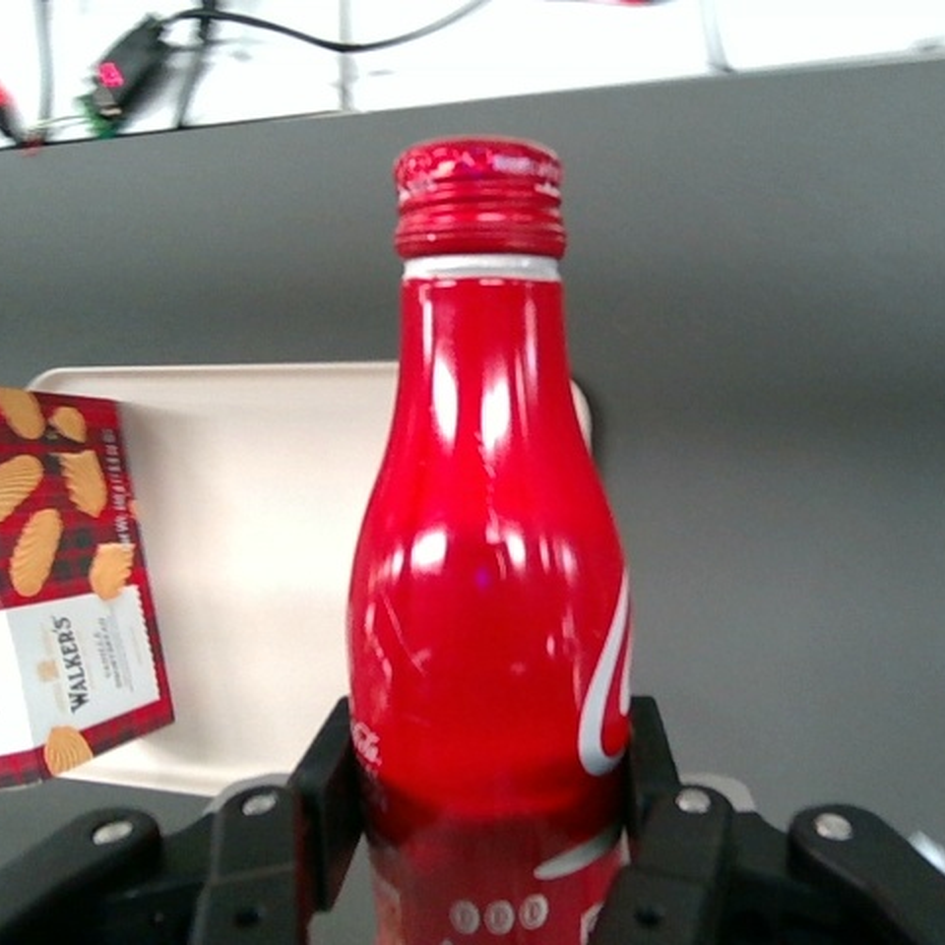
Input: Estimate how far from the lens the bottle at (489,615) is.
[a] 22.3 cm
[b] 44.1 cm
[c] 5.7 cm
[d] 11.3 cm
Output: d
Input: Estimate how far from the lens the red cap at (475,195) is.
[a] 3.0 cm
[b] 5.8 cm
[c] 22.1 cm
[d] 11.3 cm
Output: d
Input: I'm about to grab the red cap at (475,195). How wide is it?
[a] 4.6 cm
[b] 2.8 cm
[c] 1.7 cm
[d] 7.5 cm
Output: c
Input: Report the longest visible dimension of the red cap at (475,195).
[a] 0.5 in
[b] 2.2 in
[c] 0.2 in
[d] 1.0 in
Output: d
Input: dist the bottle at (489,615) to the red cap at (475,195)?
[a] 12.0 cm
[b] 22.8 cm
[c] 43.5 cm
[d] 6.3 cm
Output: d
